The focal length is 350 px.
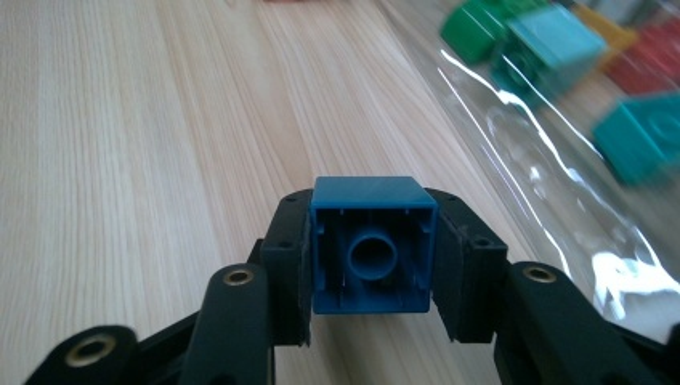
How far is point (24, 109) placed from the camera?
160 millimetres

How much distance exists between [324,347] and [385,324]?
0.072 ft

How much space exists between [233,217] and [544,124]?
0.152 m

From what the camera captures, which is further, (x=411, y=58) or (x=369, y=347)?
(x=411, y=58)

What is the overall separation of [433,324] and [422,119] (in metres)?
0.094

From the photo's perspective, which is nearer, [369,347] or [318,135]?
[369,347]

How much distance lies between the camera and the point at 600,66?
18.8 centimetres

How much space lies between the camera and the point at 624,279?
0.432ft

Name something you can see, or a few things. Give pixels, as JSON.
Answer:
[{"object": "blue block", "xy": [372, 241]}]

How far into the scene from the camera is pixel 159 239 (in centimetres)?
13.1

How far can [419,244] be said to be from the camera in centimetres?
8.8

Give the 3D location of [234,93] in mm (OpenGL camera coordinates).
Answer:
(-51, 49, -171)

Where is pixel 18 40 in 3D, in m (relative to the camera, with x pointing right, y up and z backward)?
(-0.168, 0.080, -0.183)

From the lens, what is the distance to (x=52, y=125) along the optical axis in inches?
6.14

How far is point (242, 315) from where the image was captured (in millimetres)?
57

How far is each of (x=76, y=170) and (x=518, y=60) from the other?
0.658 feet

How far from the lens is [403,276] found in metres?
0.091

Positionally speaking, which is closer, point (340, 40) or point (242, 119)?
point (242, 119)
